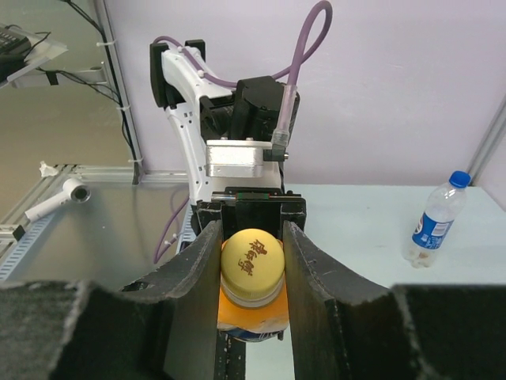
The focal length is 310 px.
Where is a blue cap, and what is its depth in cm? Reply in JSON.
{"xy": [459, 180], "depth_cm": 55.1}
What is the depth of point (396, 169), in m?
0.96
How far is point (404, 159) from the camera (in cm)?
93.9
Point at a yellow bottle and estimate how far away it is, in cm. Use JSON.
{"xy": [254, 302], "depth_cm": 14.2}
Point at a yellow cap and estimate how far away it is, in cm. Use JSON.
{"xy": [251, 255], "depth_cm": 13.4}
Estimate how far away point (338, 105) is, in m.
0.83
